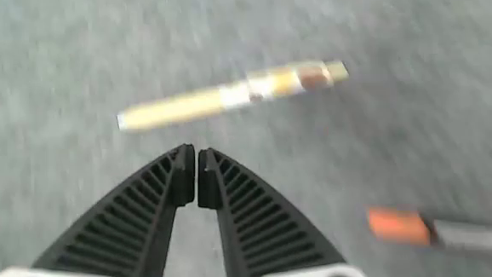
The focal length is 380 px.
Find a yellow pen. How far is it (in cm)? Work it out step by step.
Position in the image: (228, 95)
Endpoints: (117, 122), (344, 65)
Span in pixels = √((344 - 117)² + (122 - 65)²) = 234 px
Physical span ≈ 15.5 cm
Distance from the camera = focal length · physical span / span in pixels = 380 · 15.5 / 234 = 25.2 cm
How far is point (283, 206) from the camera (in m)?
0.099
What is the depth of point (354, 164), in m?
0.226
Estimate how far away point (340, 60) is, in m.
0.251
